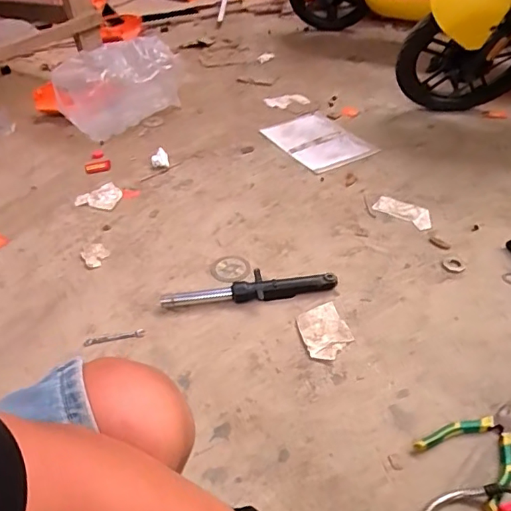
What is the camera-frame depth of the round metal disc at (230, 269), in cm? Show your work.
Edge pixels: (210, 273), (250, 265)
Physical size parallel to the image plane ~ 9.1 cm
Apparent size = sqrt((250 - 210)**2 + (273 - 265)**2) = 41 px
Focal length ~ 480 px
Depth = focal length * physical size / apparent size = 480 * 9.1 / 41 = 106.5 cm
